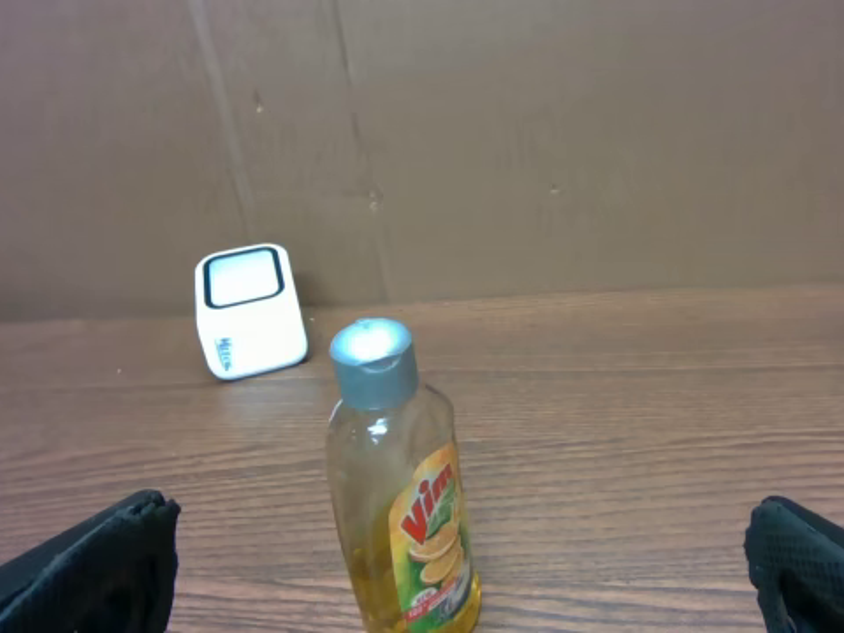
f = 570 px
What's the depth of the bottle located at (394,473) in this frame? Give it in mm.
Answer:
Its depth is about 217 millimeters.
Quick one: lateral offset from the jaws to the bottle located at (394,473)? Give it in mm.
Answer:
32 millimeters left or so.
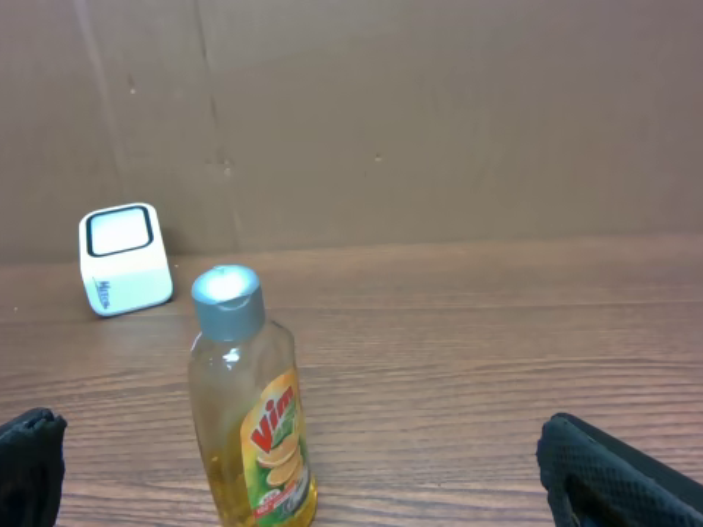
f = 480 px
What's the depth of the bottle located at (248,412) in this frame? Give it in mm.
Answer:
Its depth is about 220 millimeters.
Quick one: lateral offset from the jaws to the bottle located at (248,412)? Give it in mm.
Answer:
31 millimeters left or so.
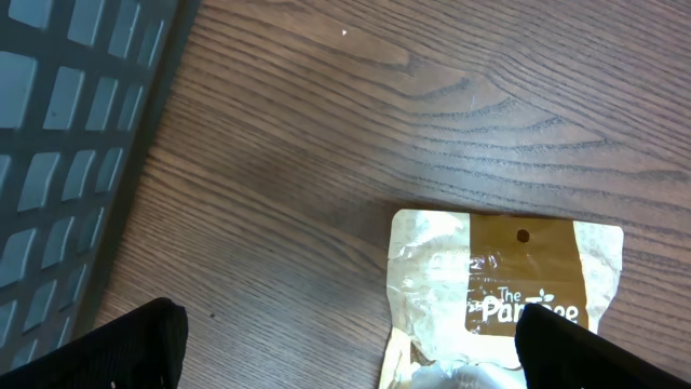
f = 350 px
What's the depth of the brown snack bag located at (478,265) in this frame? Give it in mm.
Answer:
Its depth is about 190 millimeters.
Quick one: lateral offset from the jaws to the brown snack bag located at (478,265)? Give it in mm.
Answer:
73 millimeters right or so.
